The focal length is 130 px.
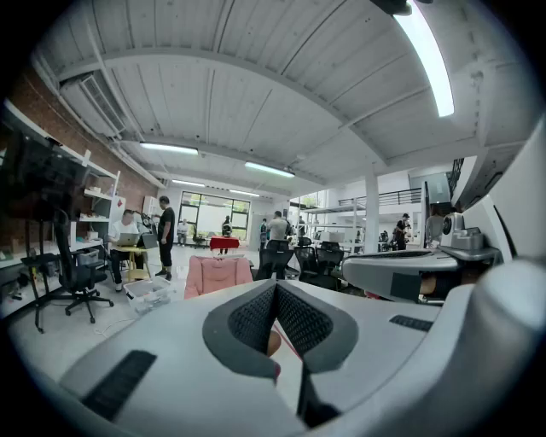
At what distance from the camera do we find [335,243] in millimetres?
2093

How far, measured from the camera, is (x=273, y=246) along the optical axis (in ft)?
5.535

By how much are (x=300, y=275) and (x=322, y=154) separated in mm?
2428

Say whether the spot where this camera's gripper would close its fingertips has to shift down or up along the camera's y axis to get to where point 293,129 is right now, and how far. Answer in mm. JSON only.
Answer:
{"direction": "up", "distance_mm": 1510}

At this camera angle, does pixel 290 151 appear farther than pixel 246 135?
Yes

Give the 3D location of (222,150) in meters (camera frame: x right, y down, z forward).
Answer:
(-1.148, -1.436, 2.490)

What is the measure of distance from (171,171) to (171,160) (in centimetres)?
58.8

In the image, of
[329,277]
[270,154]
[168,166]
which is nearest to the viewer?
[329,277]

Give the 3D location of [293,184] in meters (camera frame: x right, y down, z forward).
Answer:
(0.652, -1.182, 4.620)

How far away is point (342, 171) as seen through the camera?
3.072 meters

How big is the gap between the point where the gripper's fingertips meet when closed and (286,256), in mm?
1749

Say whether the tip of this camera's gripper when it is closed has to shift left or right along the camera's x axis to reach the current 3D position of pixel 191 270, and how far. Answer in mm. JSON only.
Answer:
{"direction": "left", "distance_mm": 794}

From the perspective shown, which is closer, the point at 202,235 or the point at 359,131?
the point at 359,131

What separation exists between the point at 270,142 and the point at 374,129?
6.072ft

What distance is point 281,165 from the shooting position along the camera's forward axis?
315.5 cm

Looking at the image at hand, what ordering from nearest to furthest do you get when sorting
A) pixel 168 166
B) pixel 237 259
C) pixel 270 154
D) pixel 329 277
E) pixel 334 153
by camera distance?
pixel 237 259
pixel 329 277
pixel 334 153
pixel 270 154
pixel 168 166

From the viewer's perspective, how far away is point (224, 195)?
497.5 centimetres

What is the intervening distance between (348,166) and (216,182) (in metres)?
4.108

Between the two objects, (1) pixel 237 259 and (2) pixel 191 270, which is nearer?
(2) pixel 191 270

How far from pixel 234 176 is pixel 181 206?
8.498 ft

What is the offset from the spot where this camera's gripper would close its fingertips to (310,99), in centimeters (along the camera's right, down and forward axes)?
(42.1, -146.9, 108.8)

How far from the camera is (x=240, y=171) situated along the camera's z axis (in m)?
3.868

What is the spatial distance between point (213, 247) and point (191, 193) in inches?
105.74

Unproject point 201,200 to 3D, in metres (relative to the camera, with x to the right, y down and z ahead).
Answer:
(-2.928, -0.668, 4.698)

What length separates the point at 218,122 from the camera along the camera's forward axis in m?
1.776

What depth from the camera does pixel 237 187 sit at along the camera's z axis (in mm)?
4845

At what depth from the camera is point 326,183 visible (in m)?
3.779
